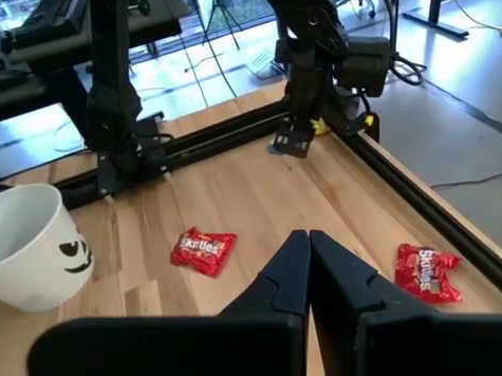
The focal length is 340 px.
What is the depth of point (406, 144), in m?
1.91
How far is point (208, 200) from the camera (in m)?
0.56
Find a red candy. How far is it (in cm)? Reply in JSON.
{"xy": [201, 250], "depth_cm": 47.0}
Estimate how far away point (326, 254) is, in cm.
8.6
